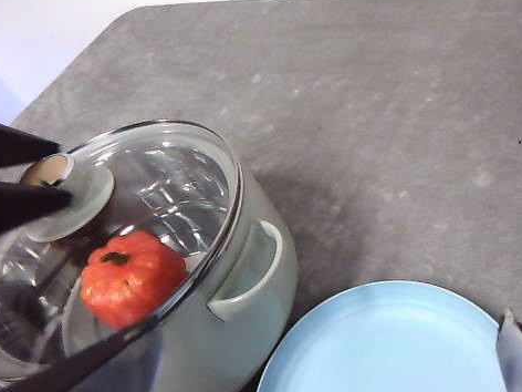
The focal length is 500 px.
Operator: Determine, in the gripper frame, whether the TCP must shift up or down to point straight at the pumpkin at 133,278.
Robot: down
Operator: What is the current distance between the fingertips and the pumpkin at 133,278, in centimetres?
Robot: 28.9 centimetres
